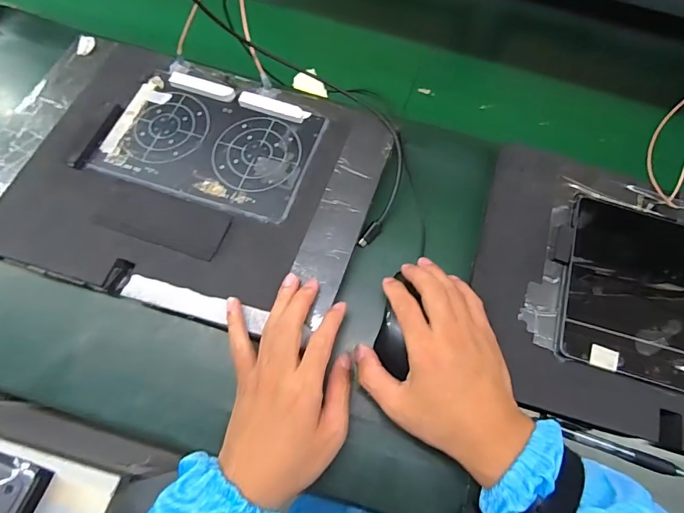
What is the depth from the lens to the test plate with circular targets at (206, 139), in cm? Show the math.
Edges: (119, 117), (304, 172)
Actual span parallel to the image plane ≈ 20.5 cm
Apparent span = √((304 − 119)² + (172 − 117)²) = 193 px
Focal length ≈ 410 px
Depth = focal length × actual span / apparent span = 410 × 20.5 / 193 = 43.5 cm
